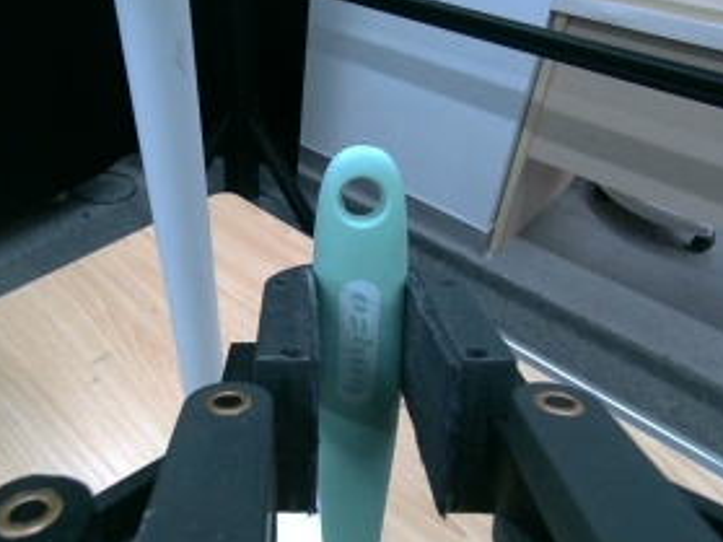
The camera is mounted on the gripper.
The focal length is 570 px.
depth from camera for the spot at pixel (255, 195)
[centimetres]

179

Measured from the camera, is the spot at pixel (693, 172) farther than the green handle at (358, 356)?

Yes.

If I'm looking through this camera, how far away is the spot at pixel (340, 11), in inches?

62

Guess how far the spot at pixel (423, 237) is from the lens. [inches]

69

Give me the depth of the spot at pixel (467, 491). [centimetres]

8

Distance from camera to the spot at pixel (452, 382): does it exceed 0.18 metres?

No.

